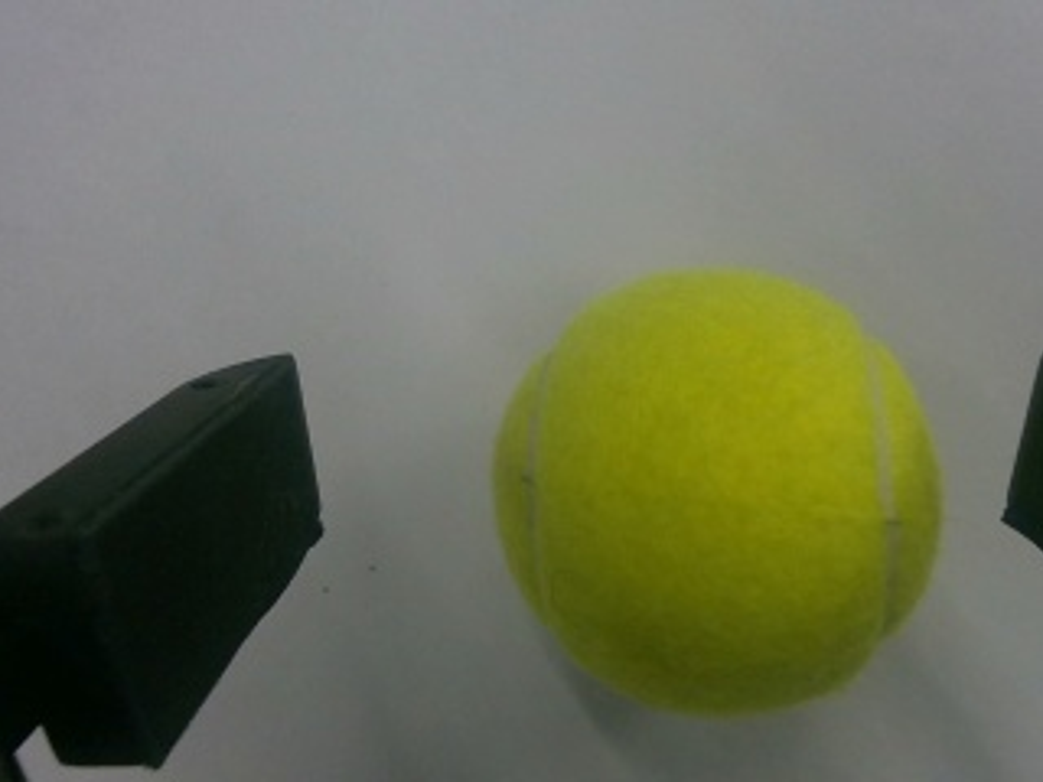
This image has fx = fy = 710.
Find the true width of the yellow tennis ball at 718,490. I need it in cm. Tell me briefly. Maybe 5.9 cm.
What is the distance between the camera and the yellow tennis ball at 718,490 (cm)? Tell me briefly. About 8.0 cm.
